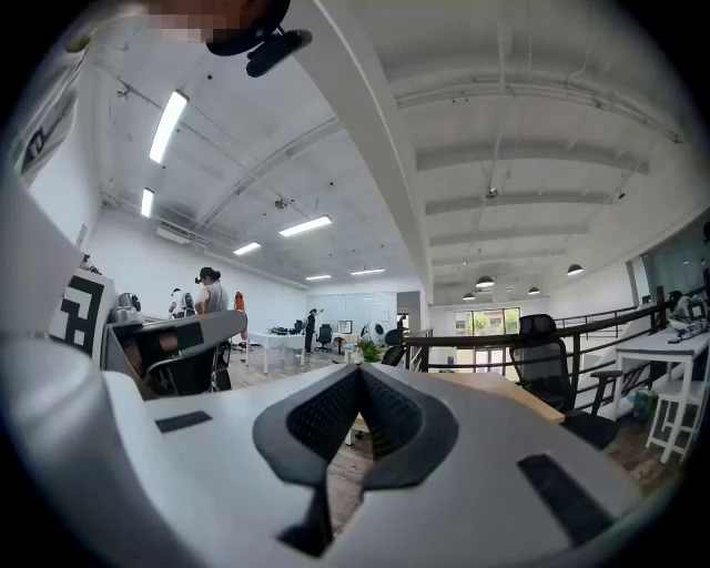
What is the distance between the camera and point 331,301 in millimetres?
7346

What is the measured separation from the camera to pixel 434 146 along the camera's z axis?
2.15 m

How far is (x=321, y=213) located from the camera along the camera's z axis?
4.10 metres

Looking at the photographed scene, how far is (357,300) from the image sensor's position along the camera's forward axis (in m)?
7.11

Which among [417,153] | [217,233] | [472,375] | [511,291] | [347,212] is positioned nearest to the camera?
[472,375]

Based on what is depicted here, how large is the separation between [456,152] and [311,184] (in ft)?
9.20

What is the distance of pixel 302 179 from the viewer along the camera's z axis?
295.8 cm

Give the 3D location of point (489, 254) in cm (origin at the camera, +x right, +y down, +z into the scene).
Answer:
(516.3, -107.1, 552.7)

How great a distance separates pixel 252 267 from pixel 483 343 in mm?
6948

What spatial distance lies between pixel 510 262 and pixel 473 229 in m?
3.37

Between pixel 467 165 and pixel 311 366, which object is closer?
pixel 467 165

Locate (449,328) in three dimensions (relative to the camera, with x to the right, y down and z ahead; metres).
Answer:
(4.309, 2.201, 7.122)

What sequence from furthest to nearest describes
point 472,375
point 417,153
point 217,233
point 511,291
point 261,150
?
1. point 511,291
2. point 217,233
3. point 417,153
4. point 261,150
5. point 472,375

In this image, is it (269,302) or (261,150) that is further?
(269,302)

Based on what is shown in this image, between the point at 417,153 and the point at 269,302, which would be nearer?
the point at 417,153

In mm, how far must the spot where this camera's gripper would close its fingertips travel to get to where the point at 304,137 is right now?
2803

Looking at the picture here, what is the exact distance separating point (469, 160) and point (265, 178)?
3.83 metres

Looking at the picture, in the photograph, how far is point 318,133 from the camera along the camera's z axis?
190.2 centimetres

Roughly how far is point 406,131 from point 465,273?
6923 mm

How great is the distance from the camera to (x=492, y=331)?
21.248ft

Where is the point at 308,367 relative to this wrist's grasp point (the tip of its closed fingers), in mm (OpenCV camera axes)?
(-1293, 2240, 3991)

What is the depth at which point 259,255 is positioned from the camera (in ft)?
20.14

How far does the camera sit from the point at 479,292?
700.7 cm

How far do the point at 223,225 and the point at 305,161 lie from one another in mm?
3804

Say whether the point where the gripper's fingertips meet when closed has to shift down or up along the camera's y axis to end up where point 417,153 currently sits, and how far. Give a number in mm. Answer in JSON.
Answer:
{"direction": "up", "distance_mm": 2218}

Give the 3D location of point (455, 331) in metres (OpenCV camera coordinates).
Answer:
(4.541, 2.291, 6.996)

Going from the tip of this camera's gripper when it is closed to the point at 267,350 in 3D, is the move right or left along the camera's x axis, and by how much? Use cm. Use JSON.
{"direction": "left", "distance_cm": 189.3}
